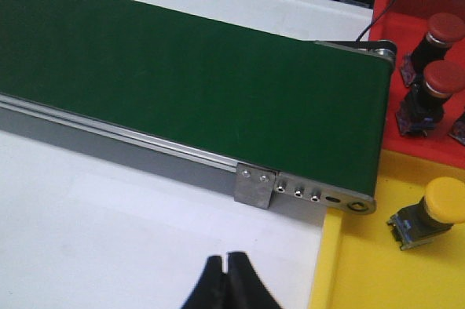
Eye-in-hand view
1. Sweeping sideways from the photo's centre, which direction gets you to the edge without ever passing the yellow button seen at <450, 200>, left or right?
Left.
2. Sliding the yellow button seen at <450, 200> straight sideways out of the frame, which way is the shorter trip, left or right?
Right.
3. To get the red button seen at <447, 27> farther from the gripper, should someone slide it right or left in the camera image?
Right.
